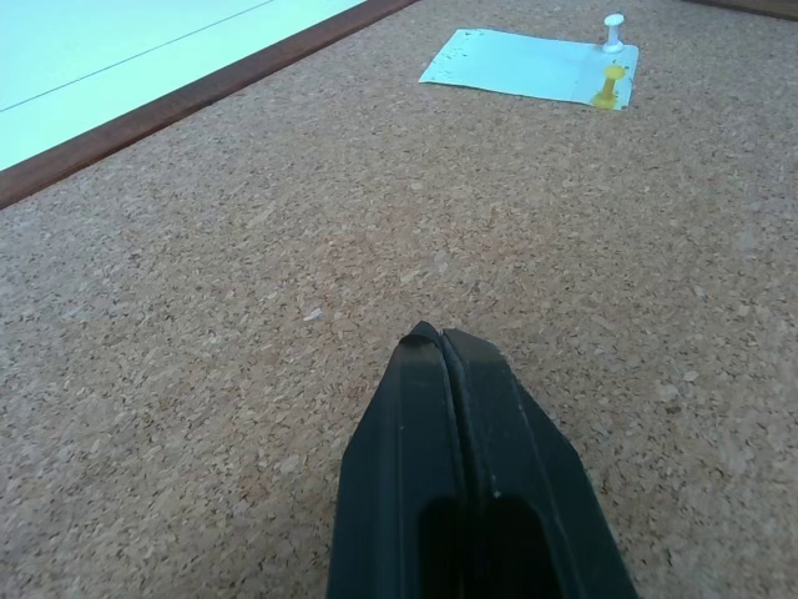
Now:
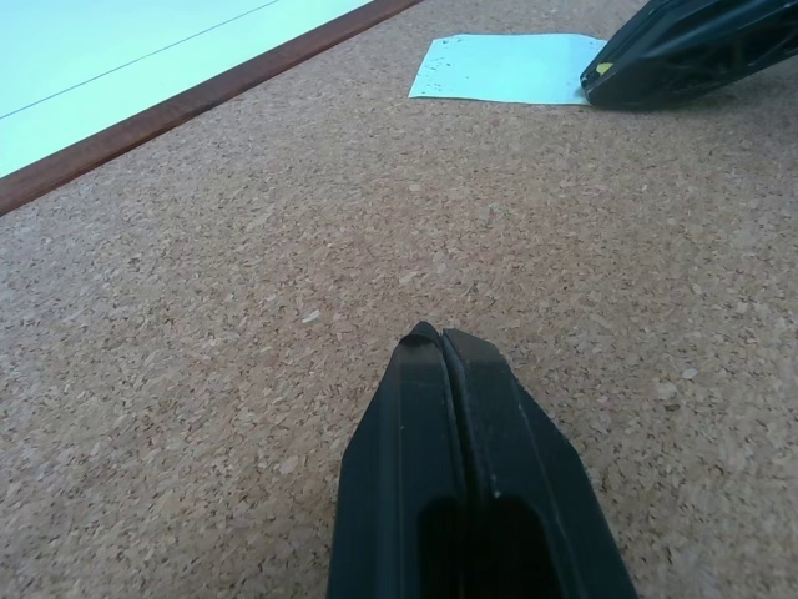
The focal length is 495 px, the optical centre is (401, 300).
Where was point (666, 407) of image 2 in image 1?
[667, 409]
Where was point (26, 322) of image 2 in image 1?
[26, 317]
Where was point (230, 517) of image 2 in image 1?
[230, 515]
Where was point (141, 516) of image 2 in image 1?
[141, 513]
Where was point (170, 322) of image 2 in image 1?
[170, 319]
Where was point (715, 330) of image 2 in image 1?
[716, 332]
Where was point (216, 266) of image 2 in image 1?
[217, 263]
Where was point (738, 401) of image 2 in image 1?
[739, 404]
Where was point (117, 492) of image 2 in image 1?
[117, 489]
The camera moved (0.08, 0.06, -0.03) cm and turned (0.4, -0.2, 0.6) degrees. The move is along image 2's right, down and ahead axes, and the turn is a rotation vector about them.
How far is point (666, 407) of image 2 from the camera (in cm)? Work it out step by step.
Same point in image 1: (667, 409)
Lens distortion: small
With the camera's turn undone = (667, 409) rotated by (-0.4, 0.2, -0.6) degrees = (671, 410)
Disparity in x = 671 - 666 = 5 px, too small to triangulate
Estimated depth ≈ 9.8 cm
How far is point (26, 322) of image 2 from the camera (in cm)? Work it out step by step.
Same point in image 1: (26, 317)
Lens distortion: too large to triangulate
Estimated depth ≈ 12.5 cm
